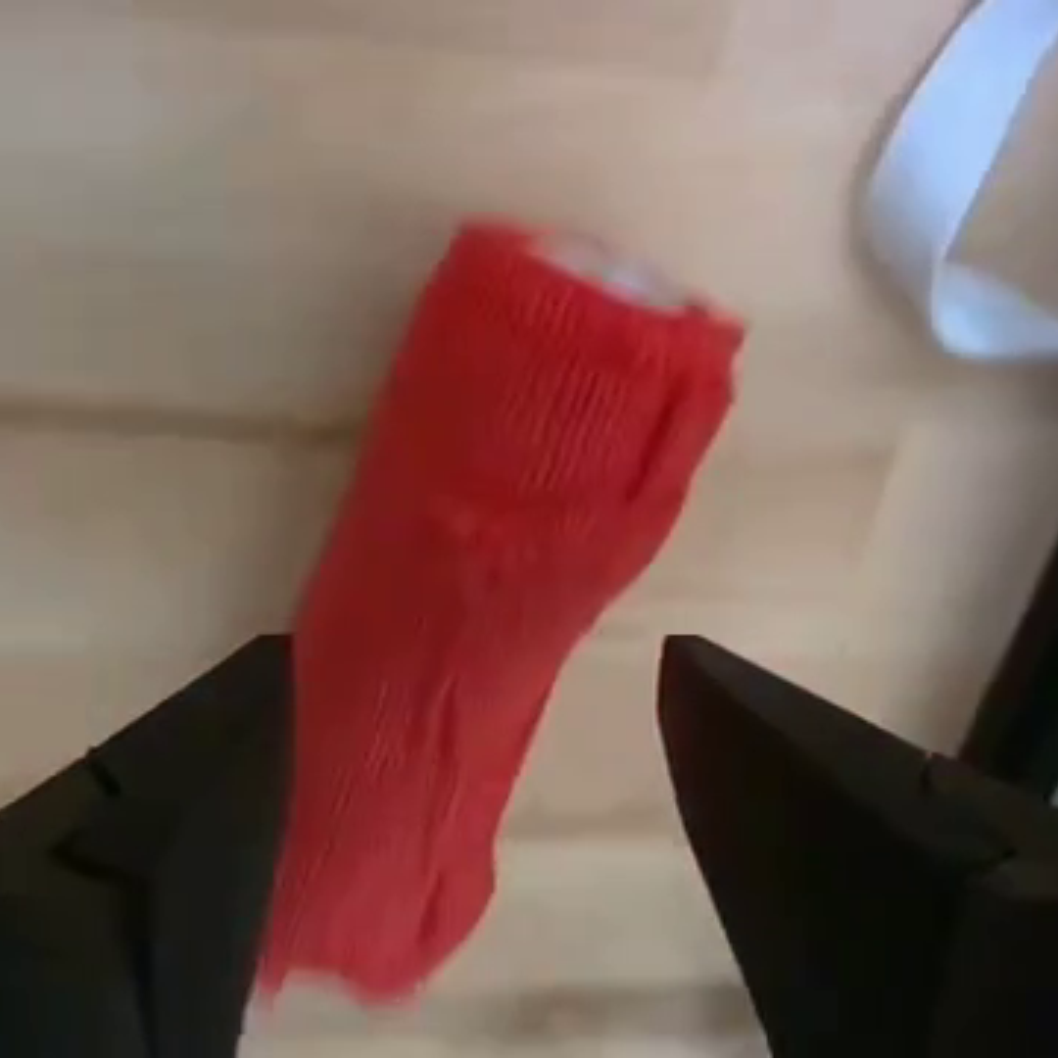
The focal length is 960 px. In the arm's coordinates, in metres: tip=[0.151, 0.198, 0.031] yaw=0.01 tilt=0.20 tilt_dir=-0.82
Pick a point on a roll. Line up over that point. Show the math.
Roll: at (504, 559)
Spot straight below the gripper: (465, 580)
Offset right in the image ≈ 0.005 m
Offset up in the image ≈ 0.003 m
Image right, in the arm's axes = (cos(yaw), sin(yaw)) = (cos(0.01), sin(0.01)) = (1.000, 0.010)
Image up, in the arm's axes = (-sin(yaw), cos(yaw)) = (-0.010, 1.000)
Move = offset right × image right + offset up × image up = 0.005 × (1.000, 0.010) + 0.003 × (-0.010, 1.000) = (0.005, 0.003) m
Target = tip + move = (0.151, 0.198) + (0.005, 0.003) = (0.156, 0.201) m
Distance to move = √(0.005² + 0.003²) = 0.006 m
Lined up before the move (within 0.02 m)? 0.006 < 0.02, so yes
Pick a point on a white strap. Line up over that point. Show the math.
White strap: at (974, 177)
Spot straight below the gripper: (465, 580)
Offset right in the image ≈ 0.080 m
Offset up in the image ≈ 0.046 m
Image right, in the arm's axes = (cos(yaw), sin(yaw)) = (cos(0.01), sin(0.01)) = (1.000, 0.010)
Image up, in the arm's axes = (-sin(yaw), cos(yaw)) = (-0.010, 1.000)
Move = offset right × image right + offset up × image up = 0.080 × (1.000, 0.010) + 0.046 × (-0.010, 1.000) = (0.080, 0.047) m
Target = tip + move = (0.151, 0.198) + (0.080, 0.047) = (0.231, 0.245) m
Distance to move = √(0.080² + 0.047²) = 0.093 m
Lined up before the move (within 0.02 m)? 0.093 ≥ 0.02, so no
